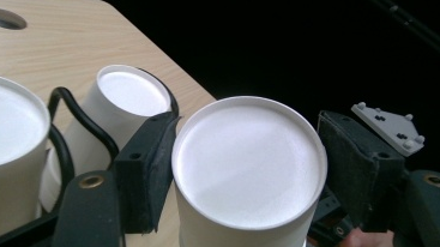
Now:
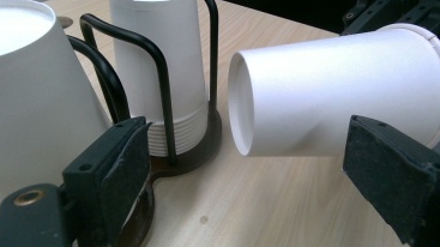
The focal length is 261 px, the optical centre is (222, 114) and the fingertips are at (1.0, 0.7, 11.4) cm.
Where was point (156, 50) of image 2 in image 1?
[114, 150]
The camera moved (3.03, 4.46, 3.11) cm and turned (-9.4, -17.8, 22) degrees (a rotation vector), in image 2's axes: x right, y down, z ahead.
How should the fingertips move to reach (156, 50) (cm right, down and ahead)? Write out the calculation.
Same point in image 1: (114, 150)
Lens distortion: small
With the camera's turn undone = (114, 150) rotated by (9.4, 17.8, -22) degrees = (211, 127)
Disparity in y = 127 - 50 = 77 px
Pixels from centre = 127 - 114 = 13 px
Depth = (focal length * move down - pixels from centre * move ahead) / disparity = (261 * 4.46 - 13 * 3.11) / 77 = (1164.06 - 40.43) / 77 = 1123.63 / 77 = 14.6 cm
Right of the camera = (x - centre x) * depth / focal length = (156 - 222) * 14.6 / 261 = -3.7 cm
Down from the camera = (y - centre y) * depth / focal length = (50 - 114) * 14.6 / 261 = -3.6 cm
Offset = (right, down, depth) - fingertips = (-3.7, -3.6, 14.6) - (1.0, 0.7, 11.4) = (-4.7, -4.3, 3.2) cm
Would the fingertips close on that exact spot? no
